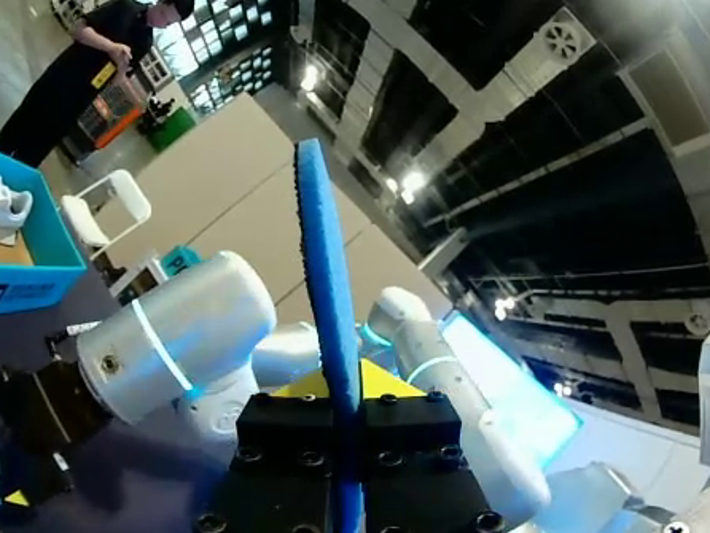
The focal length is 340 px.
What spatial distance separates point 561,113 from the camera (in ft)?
11.773

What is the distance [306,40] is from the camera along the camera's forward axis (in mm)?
6473

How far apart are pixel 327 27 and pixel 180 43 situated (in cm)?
321.4

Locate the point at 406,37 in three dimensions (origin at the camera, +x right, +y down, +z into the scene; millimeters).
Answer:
(854, -3662, 4468)

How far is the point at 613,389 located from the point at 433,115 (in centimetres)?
757.2

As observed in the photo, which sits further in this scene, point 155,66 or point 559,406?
point 155,66

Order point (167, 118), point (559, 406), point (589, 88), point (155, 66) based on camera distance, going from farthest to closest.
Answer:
1. point (167, 118)
2. point (589, 88)
3. point (155, 66)
4. point (559, 406)

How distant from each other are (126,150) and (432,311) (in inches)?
206.05

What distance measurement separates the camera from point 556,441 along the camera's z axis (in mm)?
1354

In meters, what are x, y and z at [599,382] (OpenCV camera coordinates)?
(5.961, 3.038, 6.337)

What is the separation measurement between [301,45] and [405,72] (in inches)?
127.28

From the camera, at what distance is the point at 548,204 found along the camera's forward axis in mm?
4939

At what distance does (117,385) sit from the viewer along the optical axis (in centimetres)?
21.1

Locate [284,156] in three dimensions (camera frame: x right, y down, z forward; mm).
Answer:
(-519, -795, 2328)

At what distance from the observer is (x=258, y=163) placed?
229.6 cm

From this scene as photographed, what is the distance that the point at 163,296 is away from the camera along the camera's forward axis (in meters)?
0.257

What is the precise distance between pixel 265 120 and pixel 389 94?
450.9cm

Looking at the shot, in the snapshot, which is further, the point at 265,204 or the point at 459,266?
the point at 459,266

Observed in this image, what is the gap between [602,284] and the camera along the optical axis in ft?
16.016

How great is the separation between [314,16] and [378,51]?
1.870m

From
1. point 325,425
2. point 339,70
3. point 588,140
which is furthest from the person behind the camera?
point 339,70

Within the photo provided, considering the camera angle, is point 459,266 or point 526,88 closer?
point 526,88

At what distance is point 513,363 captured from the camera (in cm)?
166.1
